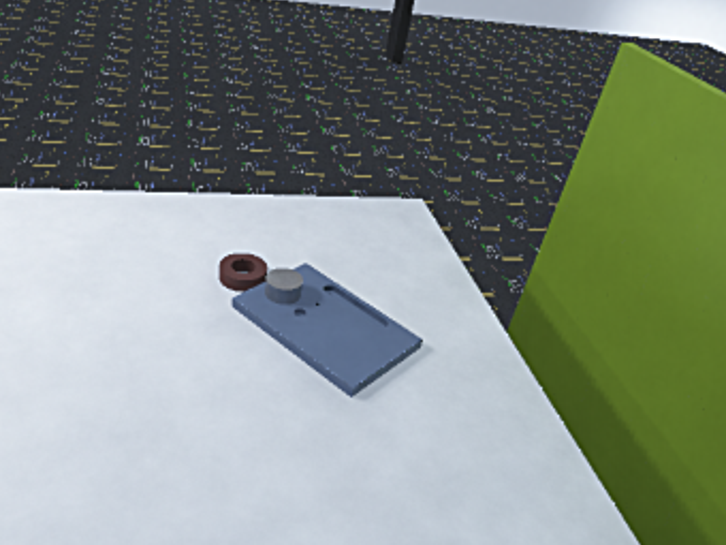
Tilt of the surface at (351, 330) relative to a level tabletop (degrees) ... 1
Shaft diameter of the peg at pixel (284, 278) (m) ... 0.05
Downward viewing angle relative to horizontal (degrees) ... 34
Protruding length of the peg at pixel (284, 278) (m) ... 0.02
